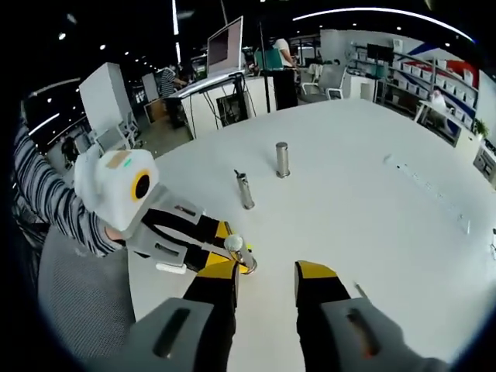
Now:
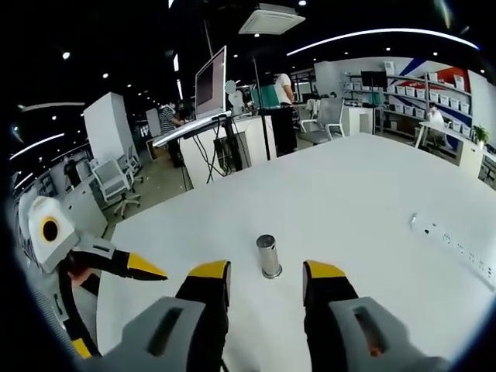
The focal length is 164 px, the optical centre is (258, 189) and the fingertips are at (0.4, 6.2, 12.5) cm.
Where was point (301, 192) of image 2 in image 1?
[299, 132]
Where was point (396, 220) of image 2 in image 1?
[374, 158]
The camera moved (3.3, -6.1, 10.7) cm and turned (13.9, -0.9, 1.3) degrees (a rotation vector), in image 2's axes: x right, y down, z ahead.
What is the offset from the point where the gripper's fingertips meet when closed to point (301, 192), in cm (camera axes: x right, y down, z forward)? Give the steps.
Match in image 1: (299, 132)
Lens distortion: too large to triangulate
Depth ≈ 34.6 cm
Right of the camera ≈ 9.3 cm
Down from the camera ≈ 0.6 cm
From the fingertips = (right, down, depth) - fingertips = (9.3, 0.6, 34.6) - (0.4, 6.2, 12.5) = (8.9, -5.6, 22.1) cm
Between the fingers? no
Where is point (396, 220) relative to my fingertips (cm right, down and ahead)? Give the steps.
Match in image 1: (374, 158)
Lens distortion: too large to triangulate
Depth ≈ 21.4 cm
Right of the camera ≈ 24.9 cm
Down from the camera ≈ 5.6 cm
From the fingertips = (right, down, depth) - fingertips = (24.9, 5.6, 21.4) - (0.4, 6.2, 12.5) = (24.5, -0.6, 8.9) cm
Between the fingers? no
